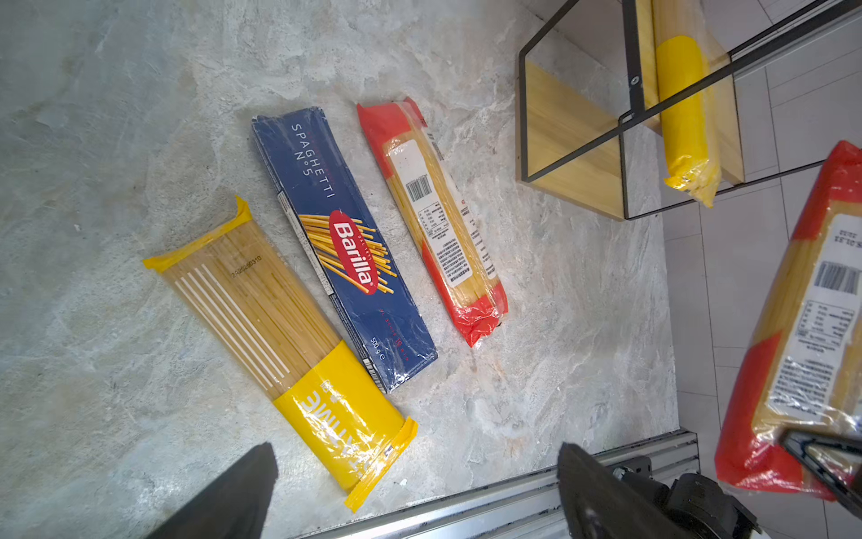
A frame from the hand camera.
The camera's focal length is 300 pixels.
How far should the jaws open to grab the Barilla box at (342, 240)? No need to be exact. Reply in plain English.
=> For the Barilla box at (342, 240), the width is 8 cm.
which one closer to camera, the Barilla box at (342, 240) or the red-ended pack at (432, 205)? Reply in plain English.
=> Between the Barilla box at (342, 240) and the red-ended pack at (432, 205), the one that comes first in depth is the Barilla box.
